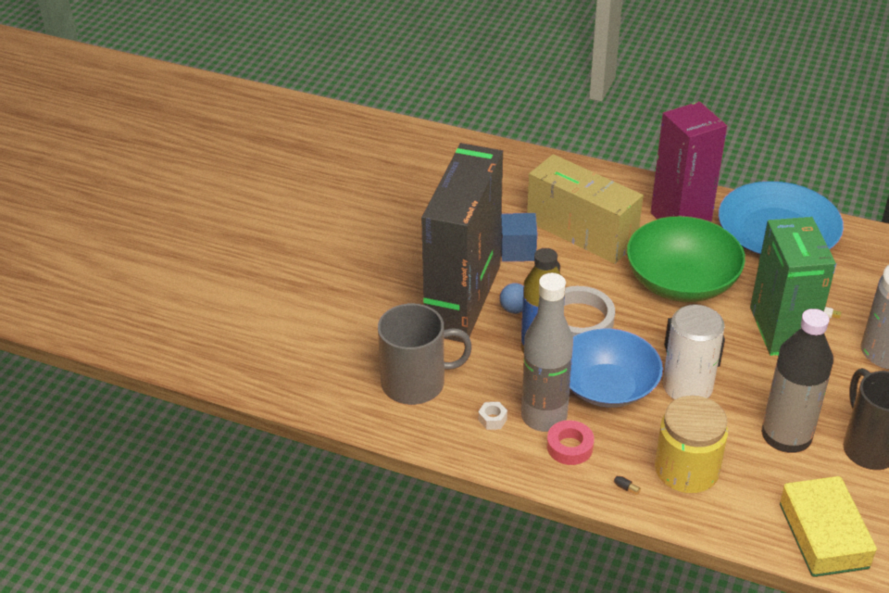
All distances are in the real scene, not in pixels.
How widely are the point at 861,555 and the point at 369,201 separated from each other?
918 mm

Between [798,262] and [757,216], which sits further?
[757,216]

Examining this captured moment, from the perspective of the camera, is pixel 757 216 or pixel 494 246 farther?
pixel 757 216

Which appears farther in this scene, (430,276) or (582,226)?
(582,226)

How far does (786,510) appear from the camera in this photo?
1.58 metres

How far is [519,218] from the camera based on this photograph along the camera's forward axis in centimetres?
193.4

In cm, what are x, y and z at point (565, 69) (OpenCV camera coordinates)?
(36.8, -69.2, 400.7)

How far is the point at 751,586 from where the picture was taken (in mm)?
2612

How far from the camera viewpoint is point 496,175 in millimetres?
1782

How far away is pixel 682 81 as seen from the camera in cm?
395.2

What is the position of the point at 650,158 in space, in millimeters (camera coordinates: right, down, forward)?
(573, -383, 3664)

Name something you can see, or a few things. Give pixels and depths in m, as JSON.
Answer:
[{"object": "bowl", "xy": [613, 367], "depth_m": 1.770}, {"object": "box", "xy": [790, 278], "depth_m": 1.695}]

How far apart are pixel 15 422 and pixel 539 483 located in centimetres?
171.1

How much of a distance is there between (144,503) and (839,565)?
1673 millimetres

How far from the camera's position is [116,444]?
2.90 metres

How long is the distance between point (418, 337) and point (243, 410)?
0.818ft

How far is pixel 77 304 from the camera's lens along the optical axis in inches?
73.99

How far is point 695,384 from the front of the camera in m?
1.70
